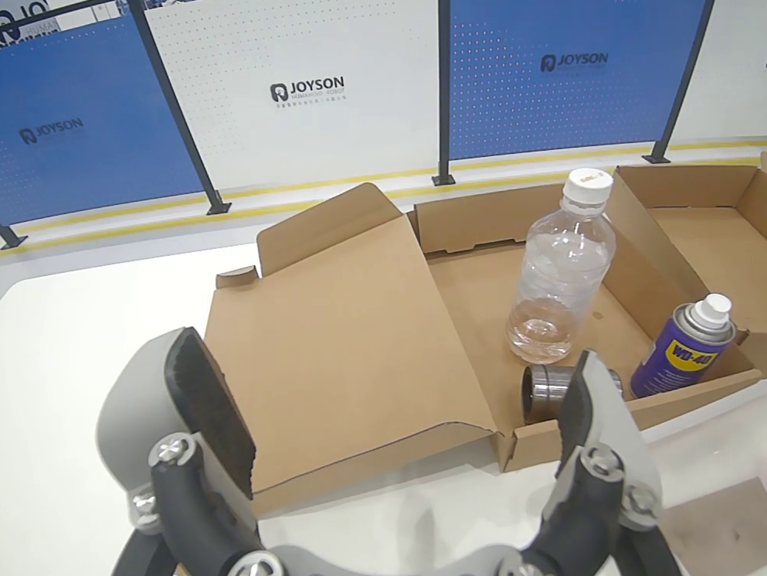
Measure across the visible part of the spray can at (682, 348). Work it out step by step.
Real size ≈ 4.1 cm
Endpoints: (662, 330), (705, 368)
Size in the image = √((705 - 662)² + (368 - 330)²) = 57 px
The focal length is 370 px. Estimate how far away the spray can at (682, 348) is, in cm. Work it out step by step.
Depth = focal length × real size / size in the image = 370 × 4.1 / 57 = 26.6 cm
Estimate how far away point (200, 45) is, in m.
1.734
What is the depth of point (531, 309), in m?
0.319
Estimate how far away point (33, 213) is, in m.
2.242
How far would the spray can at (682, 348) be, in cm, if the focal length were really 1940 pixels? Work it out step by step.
Depth = focal length × real size / size in the image = 1940 × 4.1 / 57 = 139.5 cm
